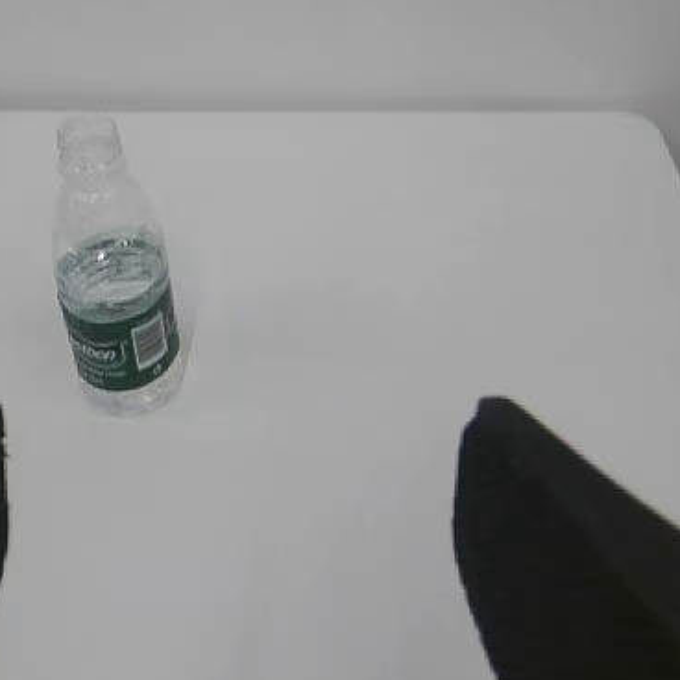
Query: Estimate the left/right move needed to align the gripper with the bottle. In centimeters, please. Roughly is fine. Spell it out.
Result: Left by five centimetres.
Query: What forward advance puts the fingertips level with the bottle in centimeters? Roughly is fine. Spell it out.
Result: Thirty-three centimetres.
